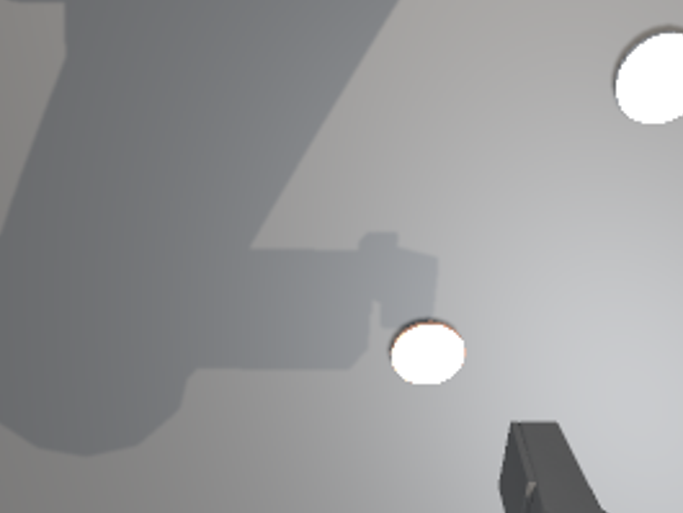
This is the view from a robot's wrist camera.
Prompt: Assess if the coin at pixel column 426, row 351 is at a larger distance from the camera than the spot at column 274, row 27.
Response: Yes

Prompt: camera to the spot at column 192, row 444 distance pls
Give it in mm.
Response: I'd estimate 286 millimeters.

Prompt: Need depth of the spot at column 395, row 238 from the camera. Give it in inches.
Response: Around 9.9 inches.

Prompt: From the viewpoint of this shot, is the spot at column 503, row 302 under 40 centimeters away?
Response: Yes

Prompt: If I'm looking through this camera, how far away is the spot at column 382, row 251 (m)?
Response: Roughly 0.252 meters.

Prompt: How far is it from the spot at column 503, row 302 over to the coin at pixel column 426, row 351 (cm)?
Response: Approximately 2.8 centimeters.

